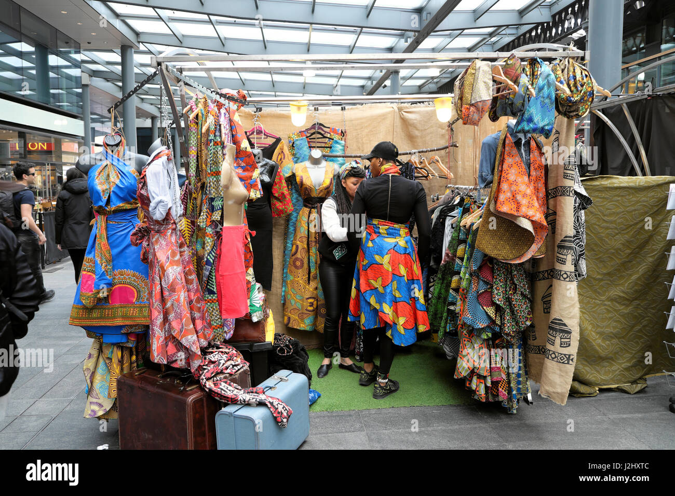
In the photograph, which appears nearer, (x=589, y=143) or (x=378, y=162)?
(x=378, y=162)

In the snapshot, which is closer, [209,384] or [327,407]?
[209,384]

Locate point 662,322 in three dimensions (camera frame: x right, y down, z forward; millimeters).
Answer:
(2463, 568, 3387)

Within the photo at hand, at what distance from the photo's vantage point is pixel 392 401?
321 centimetres

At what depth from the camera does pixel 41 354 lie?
4.24 metres

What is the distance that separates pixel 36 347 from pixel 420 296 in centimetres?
383

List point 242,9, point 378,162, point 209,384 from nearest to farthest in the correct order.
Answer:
point 209,384 → point 378,162 → point 242,9

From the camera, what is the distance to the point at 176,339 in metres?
2.38

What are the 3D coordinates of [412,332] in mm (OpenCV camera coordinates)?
(530, 604, 3182)

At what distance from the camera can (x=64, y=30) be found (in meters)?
10.1

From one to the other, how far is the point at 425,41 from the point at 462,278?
8128 mm

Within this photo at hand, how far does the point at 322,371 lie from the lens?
146 inches

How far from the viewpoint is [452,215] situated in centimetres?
355

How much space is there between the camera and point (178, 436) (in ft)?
7.43

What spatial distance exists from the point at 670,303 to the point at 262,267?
3.22 metres

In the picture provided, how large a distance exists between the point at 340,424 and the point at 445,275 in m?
1.51

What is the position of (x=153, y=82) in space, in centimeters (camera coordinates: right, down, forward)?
(-521, -468, 1266)

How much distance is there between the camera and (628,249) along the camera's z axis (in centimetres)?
334

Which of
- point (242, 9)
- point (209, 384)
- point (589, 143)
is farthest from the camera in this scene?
point (242, 9)

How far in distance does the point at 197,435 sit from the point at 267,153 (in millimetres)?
2550

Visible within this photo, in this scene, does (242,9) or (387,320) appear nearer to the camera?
(387,320)

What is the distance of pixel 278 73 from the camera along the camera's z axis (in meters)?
11.9

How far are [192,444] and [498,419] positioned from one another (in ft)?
6.31
